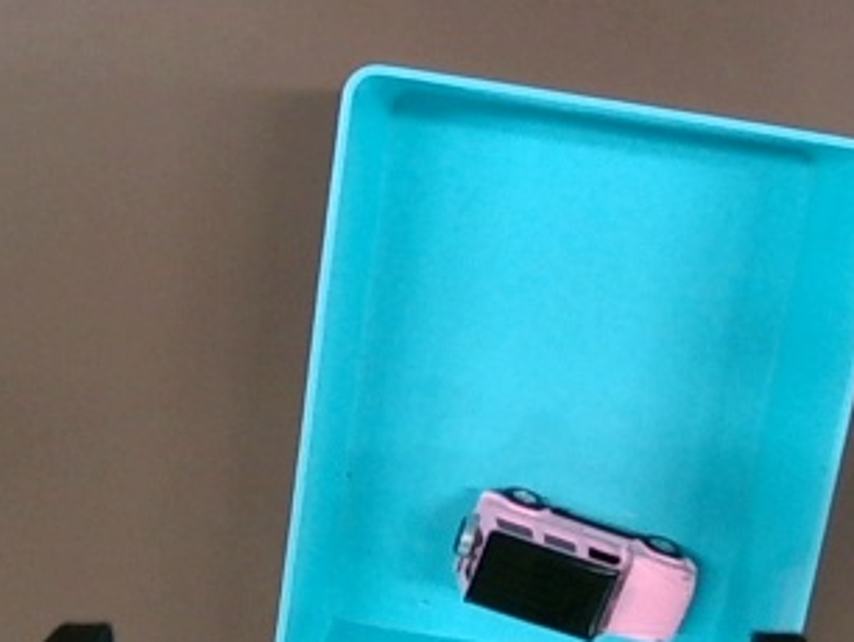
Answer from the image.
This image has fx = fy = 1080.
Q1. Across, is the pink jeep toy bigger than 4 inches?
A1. No.

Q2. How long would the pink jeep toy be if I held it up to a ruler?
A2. 4.9 inches.

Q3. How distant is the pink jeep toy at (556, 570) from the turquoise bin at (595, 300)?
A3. 5.4 inches.

